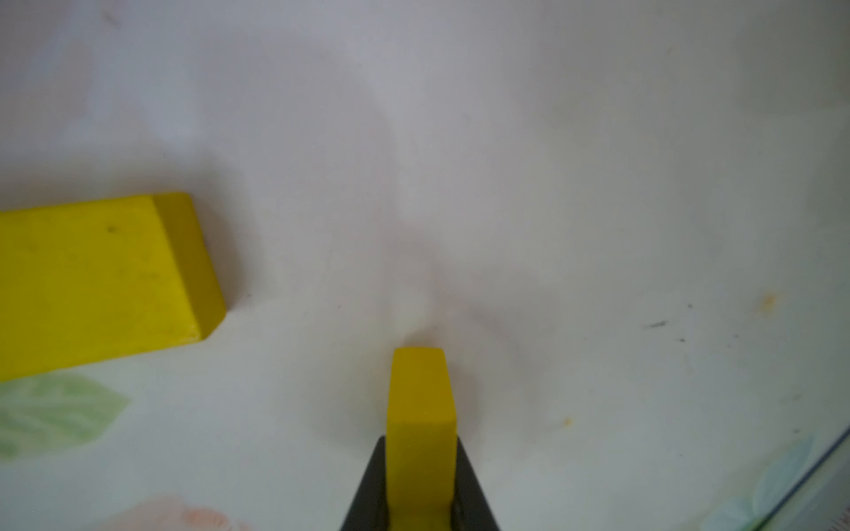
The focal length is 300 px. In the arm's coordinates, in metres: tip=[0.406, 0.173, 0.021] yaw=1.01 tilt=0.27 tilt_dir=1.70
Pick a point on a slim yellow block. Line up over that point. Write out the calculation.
Slim yellow block: at (110, 284)
Where the gripper would land: (413, 426)
Error right in the image ≈ -0.064 m
Error up in the image ≈ 0.058 m
Image right, in the arm's axes = (cos(yaw), sin(yaw)) = (cos(1.01), sin(1.01)) = (0.532, 0.847)
Image up, in the arm's axes = (-sin(yaw), cos(yaw)) = (-0.847, 0.532)
Move = error right × image right + error up × image up = -0.064 × (0.532, 0.847) + 0.058 × (-0.847, 0.532) = (-0.083, -0.023) m
Target = tip + move = (0.406, 0.173) + (-0.083, -0.023) = (0.323, 0.150) m
Distance to move = √((-0.083)² + (-0.023)²) = 0.086 m
Lined up already (within 0.02 m)? 0.086 ≥ 0.02, so no
